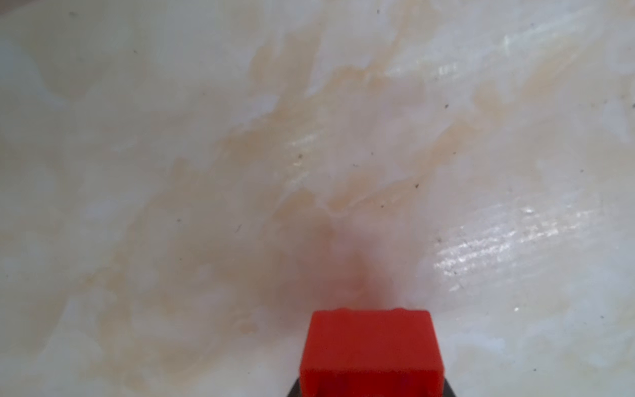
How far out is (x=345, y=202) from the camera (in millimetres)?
106

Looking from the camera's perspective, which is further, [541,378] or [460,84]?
[541,378]

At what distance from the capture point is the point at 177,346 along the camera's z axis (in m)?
0.13

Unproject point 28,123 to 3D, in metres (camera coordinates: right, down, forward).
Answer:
(-0.082, -0.020, 0.113)

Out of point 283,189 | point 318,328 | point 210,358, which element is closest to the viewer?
point 318,328

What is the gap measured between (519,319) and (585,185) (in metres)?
0.05

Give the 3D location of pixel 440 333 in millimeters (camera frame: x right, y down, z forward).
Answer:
(44, 44, 114)

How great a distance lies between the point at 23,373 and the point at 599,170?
20.6cm

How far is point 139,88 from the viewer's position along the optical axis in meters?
0.10

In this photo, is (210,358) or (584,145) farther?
(210,358)

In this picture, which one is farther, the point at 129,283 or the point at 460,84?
the point at 129,283

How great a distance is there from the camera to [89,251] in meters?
0.12

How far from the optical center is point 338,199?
0.11 m

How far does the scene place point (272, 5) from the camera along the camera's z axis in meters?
0.09

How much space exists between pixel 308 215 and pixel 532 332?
0.09 meters

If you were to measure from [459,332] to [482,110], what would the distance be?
7.1cm

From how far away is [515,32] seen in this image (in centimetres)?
8.6

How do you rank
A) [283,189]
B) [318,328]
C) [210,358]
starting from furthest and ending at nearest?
[210,358] > [283,189] > [318,328]

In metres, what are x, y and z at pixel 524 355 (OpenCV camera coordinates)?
(0.075, 0.053, 0.112)

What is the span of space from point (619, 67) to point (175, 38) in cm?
12.5

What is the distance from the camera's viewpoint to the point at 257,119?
0.10 meters

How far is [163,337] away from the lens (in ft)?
0.42
